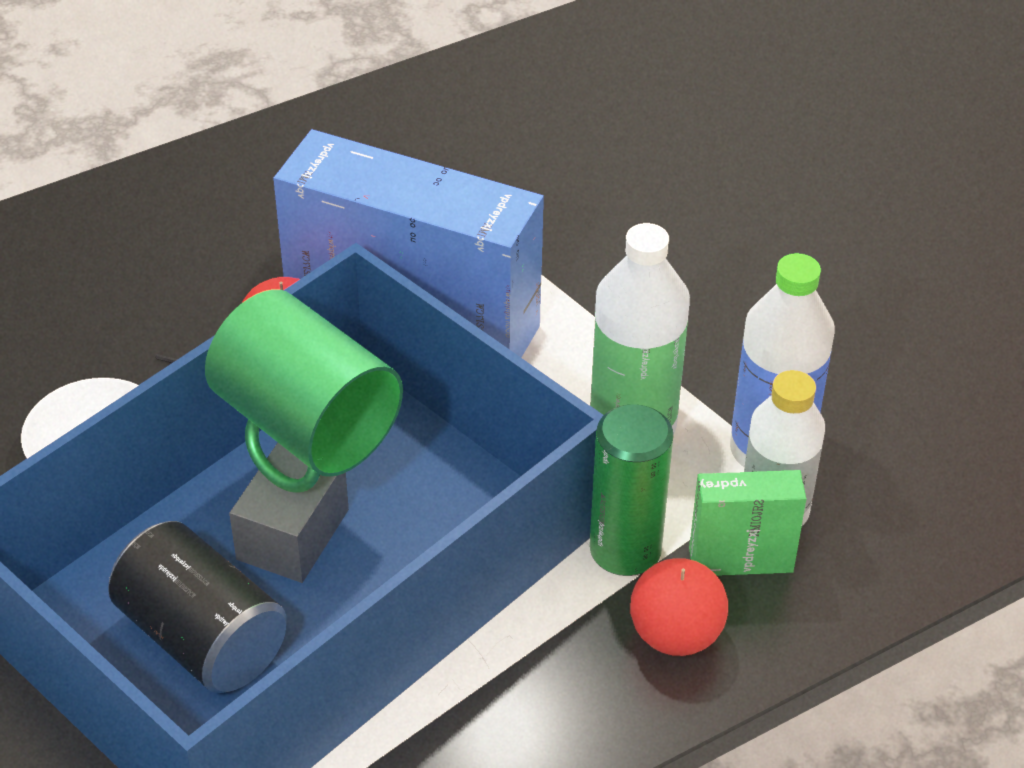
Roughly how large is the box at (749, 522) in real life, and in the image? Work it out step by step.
Actual size ≈ 7.7 cm
Endpoints: (692, 525), (801, 521)
Size in pixels = √((801 − 692)² + (525 − 521)²) = 109 px
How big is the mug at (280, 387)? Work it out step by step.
Actual size ≈ 13.7 cm
Endpoints: (213, 338), (370, 454)
Size in pixels = √((370 − 213)² + (454 − 338)²) = 195 px
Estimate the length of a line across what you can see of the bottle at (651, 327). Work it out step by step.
Actual size ≈ 6.6 cm
Endpoints: (595, 323), (686, 331)
Size in pixels = √((686 − 595)² + (331 − 323)²) = 91 px
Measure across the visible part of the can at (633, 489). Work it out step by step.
Actual size ≈ 5.2 cm
Endpoints: (593, 486), (667, 493)
Size in pixels = √((667 − 593)² + (493 − 486)²) = 74 px
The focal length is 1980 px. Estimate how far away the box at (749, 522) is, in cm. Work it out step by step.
Depth = focal length × actual size / size in pixels = 1980 × 7.7 / 109 = 139.9 cm
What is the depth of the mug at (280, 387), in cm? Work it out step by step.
Depth = focal length × actual size / size in pixels = 1980 × 13.7 / 195 = 139.1 cm
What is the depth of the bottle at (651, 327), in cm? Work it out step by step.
Depth = focal length × actual size / size in pixels = 1980 × 6.6 / 91 = 143.6 cm
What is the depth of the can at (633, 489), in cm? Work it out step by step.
Depth = focal length × actual size / size in pixels = 1980 × 5.2 / 74 = 139.1 cm
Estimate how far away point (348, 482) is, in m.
1.50
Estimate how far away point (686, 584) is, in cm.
135.6
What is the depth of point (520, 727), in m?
1.35
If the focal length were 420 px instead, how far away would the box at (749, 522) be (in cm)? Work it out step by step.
Depth = focal length × actual size / size in pixels = 420 × 7.7 / 109 = 29.7 cm
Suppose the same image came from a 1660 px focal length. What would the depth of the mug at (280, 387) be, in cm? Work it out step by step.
Depth = focal length × actual size / size in pixels = 1660 × 13.7 / 195 = 116.6 cm
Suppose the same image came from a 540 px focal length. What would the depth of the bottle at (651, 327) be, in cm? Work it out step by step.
Depth = focal length × actual size / size in pixels = 540 × 6.6 / 91 = 39.2 cm
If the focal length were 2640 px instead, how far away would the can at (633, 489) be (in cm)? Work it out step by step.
Depth = focal length × actual size / size in pixels = 2640 × 5.2 / 74 = 185.5 cm
